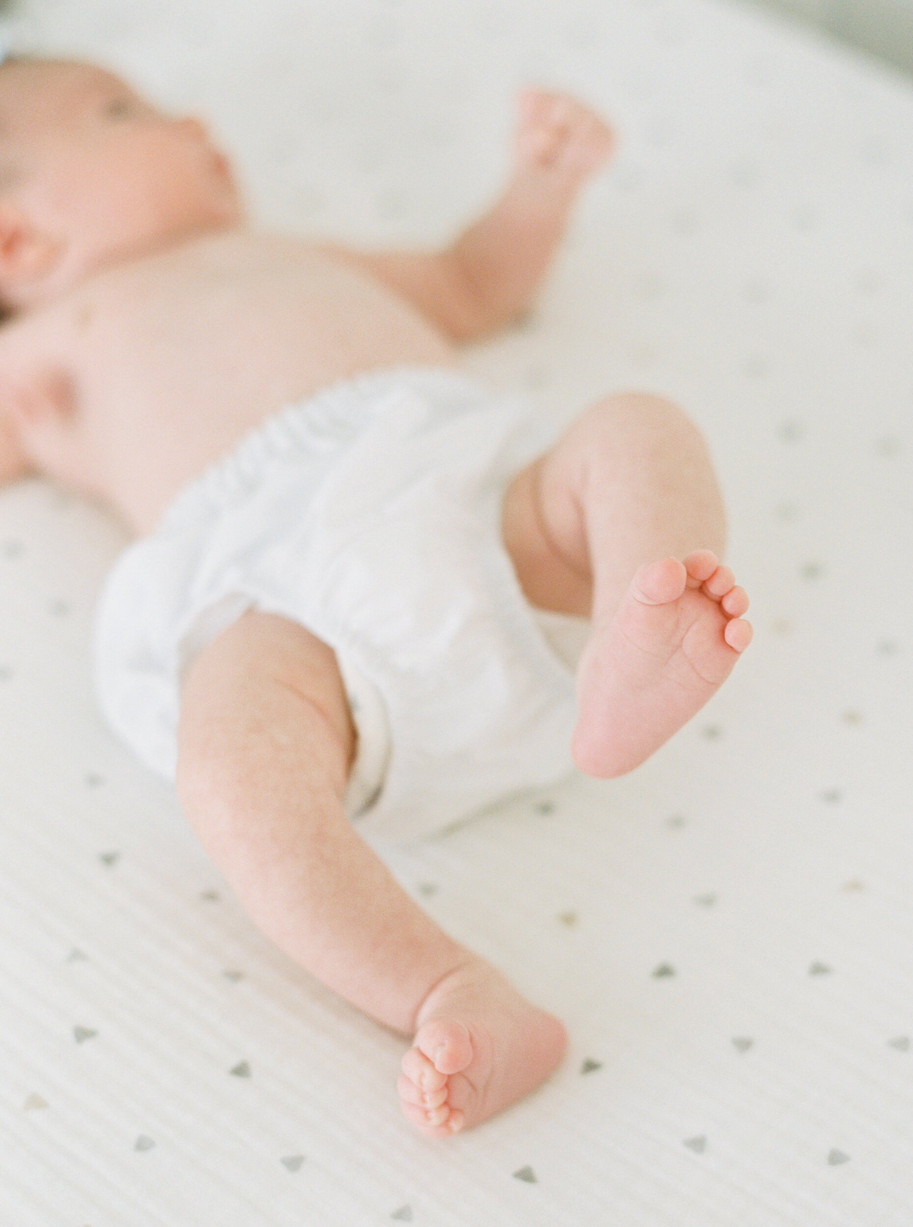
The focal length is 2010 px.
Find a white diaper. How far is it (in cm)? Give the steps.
Position in the image: (361, 587)
Endpoints: (184, 491), (571, 727)
Span in the image = sqrt((571 - 184)**2 + (727 - 491)**2) = 453 px
Real span ~ 15.5 cm
Depth = focal length * real span / span in the image = 2010 * 15.5 / 453 = 68.8 cm
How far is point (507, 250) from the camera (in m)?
0.867
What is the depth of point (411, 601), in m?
0.665
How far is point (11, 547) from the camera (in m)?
0.799
